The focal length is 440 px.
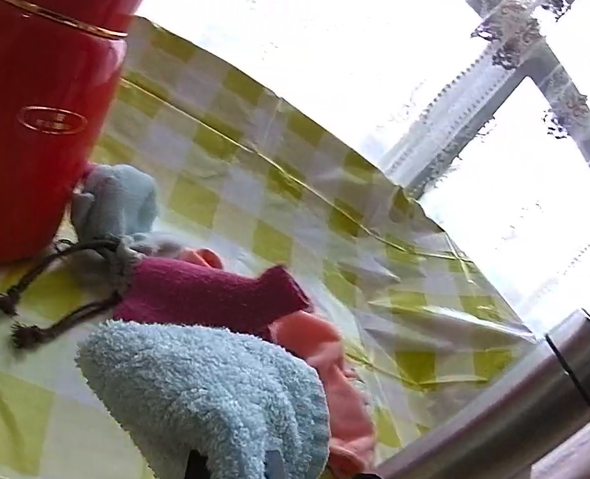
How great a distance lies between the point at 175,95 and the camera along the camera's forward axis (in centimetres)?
53.3

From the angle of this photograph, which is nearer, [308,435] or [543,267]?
[308,435]

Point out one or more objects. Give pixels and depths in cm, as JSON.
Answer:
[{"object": "blue terry washcloth", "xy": [210, 382], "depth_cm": 10.6}]

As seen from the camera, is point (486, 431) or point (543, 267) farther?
point (543, 267)

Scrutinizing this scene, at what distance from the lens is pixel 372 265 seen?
2.127 ft

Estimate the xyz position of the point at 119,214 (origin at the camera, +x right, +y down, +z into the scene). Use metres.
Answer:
(-0.124, -0.022, 0.299)

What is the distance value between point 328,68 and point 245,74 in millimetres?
153

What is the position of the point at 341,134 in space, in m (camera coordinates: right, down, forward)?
(0.079, -0.178, 0.727)

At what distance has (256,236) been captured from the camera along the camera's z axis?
53.0cm

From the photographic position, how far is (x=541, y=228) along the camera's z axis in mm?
868

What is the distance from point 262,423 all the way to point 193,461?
2.2cm

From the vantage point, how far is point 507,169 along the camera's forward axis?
2.701 feet

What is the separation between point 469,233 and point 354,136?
13.64 inches

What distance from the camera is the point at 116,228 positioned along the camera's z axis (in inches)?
11.75

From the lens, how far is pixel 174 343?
11.5 centimetres

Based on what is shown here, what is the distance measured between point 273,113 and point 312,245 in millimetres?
201

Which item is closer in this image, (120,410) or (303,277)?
(120,410)

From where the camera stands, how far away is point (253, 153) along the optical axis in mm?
584
